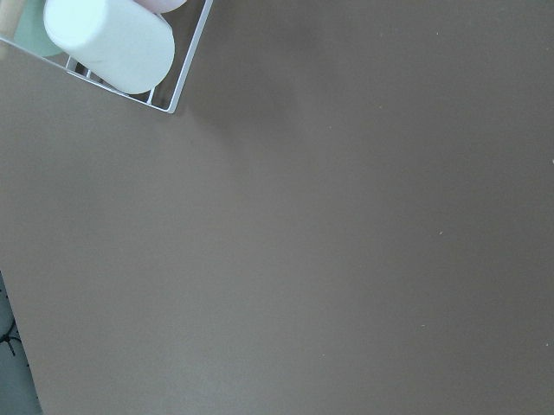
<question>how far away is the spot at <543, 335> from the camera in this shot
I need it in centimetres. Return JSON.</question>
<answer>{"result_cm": 41.5}</answer>
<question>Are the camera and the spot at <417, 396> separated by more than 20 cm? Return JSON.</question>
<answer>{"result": true}</answer>
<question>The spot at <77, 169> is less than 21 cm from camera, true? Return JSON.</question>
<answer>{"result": false}</answer>
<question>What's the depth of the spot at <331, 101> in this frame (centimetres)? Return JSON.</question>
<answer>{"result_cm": 42.7}</answer>
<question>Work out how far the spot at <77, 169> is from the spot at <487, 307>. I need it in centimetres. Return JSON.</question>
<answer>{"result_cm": 48.1}</answer>
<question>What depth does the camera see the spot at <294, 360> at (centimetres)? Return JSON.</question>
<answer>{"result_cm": 45.2}</answer>
